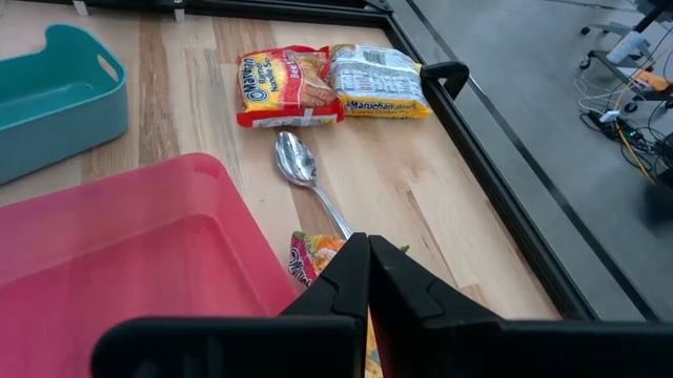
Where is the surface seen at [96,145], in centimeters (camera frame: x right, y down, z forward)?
(-21.4, -4.1, 30.2)

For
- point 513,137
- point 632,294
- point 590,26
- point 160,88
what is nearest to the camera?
point 160,88

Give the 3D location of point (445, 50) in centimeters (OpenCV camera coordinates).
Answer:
(79.0, -102.9, 249.5)

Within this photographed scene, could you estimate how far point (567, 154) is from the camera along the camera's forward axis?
2124mm

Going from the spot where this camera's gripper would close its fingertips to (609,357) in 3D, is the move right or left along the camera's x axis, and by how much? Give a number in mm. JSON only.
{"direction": "right", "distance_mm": 18}

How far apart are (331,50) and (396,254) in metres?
0.400

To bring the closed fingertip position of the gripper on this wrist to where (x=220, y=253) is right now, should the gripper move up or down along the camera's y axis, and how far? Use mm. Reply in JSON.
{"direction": "down", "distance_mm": 33}

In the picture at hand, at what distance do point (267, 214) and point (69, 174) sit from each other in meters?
0.168

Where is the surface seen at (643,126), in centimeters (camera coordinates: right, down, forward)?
(213.8, -45.5, 237.5)

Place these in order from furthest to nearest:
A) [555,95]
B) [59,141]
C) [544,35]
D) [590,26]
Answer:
[590,26] > [544,35] > [555,95] > [59,141]

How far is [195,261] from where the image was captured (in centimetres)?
27.2

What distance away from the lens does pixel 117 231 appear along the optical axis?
26.3 cm

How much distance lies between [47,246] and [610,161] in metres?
2.795

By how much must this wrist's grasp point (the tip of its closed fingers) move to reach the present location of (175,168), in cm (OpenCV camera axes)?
(-13.0, -3.5, 14.3)

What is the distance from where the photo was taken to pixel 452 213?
37.1 cm

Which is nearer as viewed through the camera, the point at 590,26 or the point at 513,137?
the point at 513,137

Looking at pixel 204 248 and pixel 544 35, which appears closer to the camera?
pixel 204 248

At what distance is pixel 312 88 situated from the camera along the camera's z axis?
0.364 metres

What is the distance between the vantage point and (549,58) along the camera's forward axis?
2851 mm

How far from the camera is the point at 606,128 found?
2.408m

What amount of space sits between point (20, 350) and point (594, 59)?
3.846 metres

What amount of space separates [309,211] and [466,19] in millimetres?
3170

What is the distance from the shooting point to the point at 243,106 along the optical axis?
34.7 cm

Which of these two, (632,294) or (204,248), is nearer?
(204,248)

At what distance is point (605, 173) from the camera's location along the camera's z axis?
210.1 cm

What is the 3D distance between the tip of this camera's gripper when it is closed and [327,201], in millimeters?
228

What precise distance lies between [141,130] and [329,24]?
337 millimetres
